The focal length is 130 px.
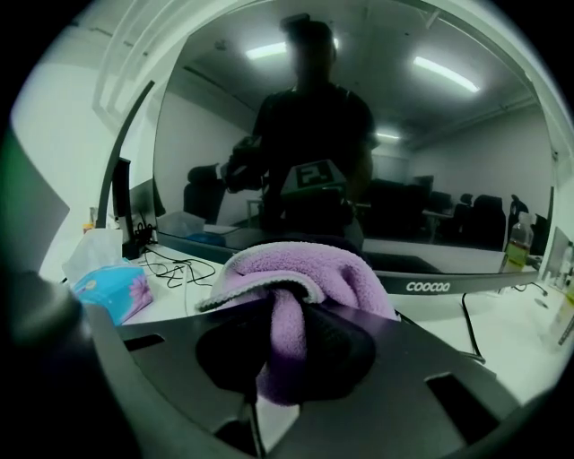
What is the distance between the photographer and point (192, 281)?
0.834ft

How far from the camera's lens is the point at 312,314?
8.3cm

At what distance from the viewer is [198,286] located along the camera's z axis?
0.24 meters
